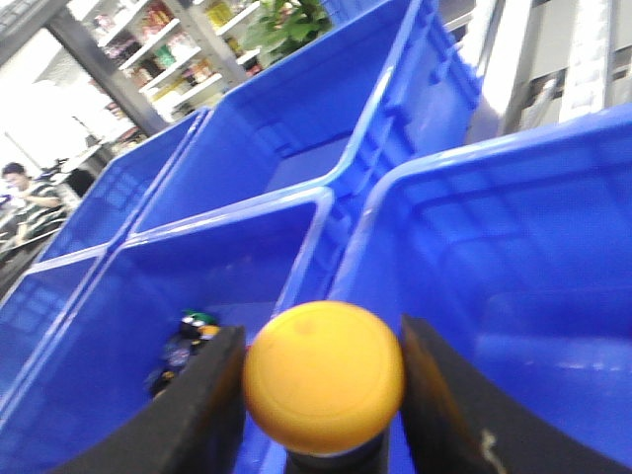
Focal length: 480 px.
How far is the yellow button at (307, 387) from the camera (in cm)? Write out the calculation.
Actual size ≈ 3.4 cm
Opposite edges: (243, 387), (405, 387)
Apparent size = 405 - 243 = 162 px
Distance from the camera = focal length * actual size / apparent size = 480 * 3.4 / 162 = 10.1 cm
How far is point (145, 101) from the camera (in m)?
1.220
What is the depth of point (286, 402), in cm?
9.5
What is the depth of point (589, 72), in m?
0.511
